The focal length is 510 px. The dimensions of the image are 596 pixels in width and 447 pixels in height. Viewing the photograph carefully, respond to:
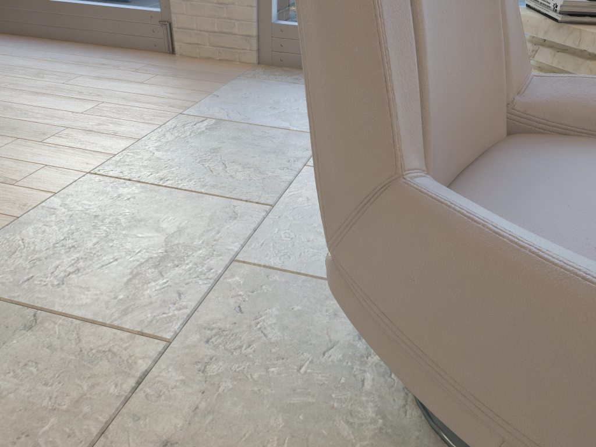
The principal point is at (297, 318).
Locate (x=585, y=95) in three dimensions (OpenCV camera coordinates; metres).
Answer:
(0.58, -0.45, 1.03)

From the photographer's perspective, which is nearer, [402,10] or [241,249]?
[402,10]

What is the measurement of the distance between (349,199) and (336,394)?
0.46m

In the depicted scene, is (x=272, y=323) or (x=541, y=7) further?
(x=541, y=7)

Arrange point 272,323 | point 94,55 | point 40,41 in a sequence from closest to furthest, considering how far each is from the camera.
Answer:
point 272,323, point 94,55, point 40,41

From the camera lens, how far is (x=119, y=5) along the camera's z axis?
3161 millimetres

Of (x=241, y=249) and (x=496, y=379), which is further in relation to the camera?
(x=241, y=249)

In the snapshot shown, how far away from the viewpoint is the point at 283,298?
1.28 m

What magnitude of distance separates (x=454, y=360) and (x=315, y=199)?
47.2 inches

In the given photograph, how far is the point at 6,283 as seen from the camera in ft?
4.23

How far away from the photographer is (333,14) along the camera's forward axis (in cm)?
62

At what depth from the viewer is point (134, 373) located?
3.49 ft

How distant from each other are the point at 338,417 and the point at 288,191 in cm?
99

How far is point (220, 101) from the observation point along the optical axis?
2489 millimetres

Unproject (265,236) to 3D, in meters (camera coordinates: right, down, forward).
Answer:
(-0.10, -0.25, 1.52)

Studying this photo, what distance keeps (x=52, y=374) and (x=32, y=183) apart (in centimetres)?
97

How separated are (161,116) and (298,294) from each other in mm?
1442

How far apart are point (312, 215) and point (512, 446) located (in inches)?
45.8

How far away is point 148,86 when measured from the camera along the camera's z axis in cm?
264

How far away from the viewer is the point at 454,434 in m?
0.95

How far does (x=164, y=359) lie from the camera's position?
3.61 feet

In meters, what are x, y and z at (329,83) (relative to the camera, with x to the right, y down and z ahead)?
(0.04, -0.31, 0.67)

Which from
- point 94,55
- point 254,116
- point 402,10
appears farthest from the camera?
point 94,55
